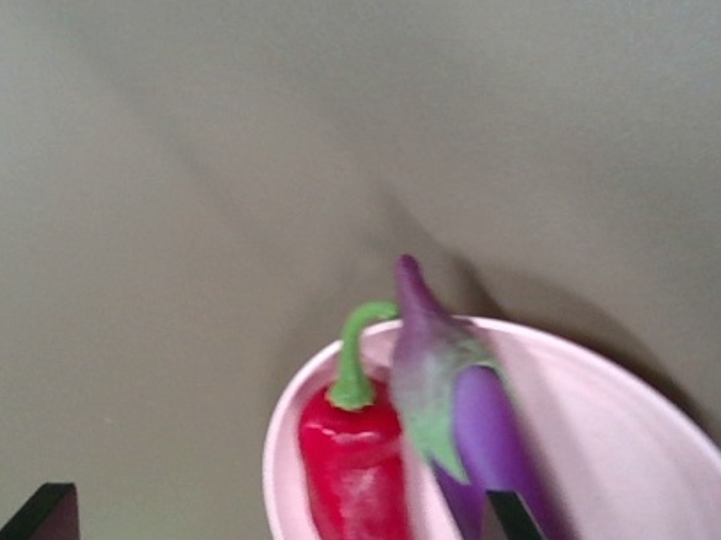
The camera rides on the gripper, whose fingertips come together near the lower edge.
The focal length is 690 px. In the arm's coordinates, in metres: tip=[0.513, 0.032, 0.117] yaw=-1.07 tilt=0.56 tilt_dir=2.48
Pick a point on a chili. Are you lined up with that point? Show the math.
Chili: pixel (362, 509)
Going straight down, the gripper lands at: (402, 402)
Offset right in the image ≈ -0.026 m
Offset up in the image ≈ -0.064 m
Image right, in the arm's axes = (cos(yaw), sin(yaw)) = (cos(-1.07), sin(-1.07)) = (0.480, -0.877)
Image up, in the arm's axes = (-sin(yaw), cos(yaw)) = (0.877, 0.480)
Move = offset right · image right + offset up · image up = -0.026 · (0.480, -0.877) + (-0.064) · (0.877, 0.480) = (-0.069, -0.008) m
New position = tip + move = (0.513, 0.032) + (-0.069, -0.008) = (0.444, 0.024) m
Length of the move = √((-0.069)² + (-0.008)²) = 0.069 m
Lined up (within 0.02 m)? 0.069 ≥ 0.02, so no
